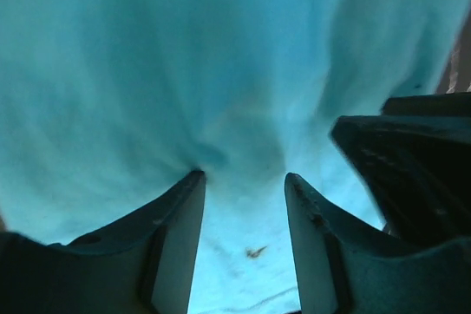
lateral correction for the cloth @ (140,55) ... left
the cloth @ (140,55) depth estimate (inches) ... 4
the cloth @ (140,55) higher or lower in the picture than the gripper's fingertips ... higher
